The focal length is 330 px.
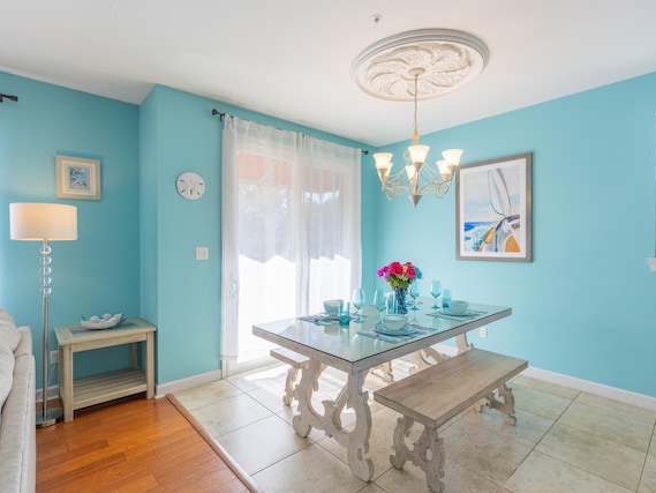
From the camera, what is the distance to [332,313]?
2287mm

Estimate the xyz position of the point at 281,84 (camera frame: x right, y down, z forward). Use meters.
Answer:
(-0.37, -1.30, 2.68)

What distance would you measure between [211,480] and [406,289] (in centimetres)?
159

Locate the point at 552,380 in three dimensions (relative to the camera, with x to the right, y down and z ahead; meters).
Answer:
(2.00, 1.19, 2.94)

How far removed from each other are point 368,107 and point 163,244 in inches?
86.5

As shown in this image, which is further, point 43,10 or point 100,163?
point 100,163

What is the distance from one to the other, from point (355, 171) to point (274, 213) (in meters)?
1.31

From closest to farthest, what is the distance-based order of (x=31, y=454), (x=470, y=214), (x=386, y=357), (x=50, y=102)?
(x=31, y=454), (x=386, y=357), (x=50, y=102), (x=470, y=214)

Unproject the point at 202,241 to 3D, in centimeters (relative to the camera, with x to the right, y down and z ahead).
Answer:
(-110, -4, 292)

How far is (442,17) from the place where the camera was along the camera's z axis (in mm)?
1838

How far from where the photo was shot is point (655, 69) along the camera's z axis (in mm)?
2413

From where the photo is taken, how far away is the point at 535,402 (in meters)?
2.60

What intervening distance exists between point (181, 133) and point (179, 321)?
1578mm

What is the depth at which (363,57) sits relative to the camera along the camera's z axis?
2176mm

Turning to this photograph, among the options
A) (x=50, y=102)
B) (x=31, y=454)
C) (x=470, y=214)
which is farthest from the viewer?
(x=470, y=214)

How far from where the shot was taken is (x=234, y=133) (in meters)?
3.04

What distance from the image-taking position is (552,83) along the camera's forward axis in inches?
104

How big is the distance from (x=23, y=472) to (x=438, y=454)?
1.65 metres

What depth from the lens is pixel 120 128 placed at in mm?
2995

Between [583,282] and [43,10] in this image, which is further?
[583,282]

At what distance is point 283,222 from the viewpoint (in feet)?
11.1

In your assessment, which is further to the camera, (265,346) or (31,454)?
(265,346)

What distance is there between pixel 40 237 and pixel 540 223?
3885 millimetres
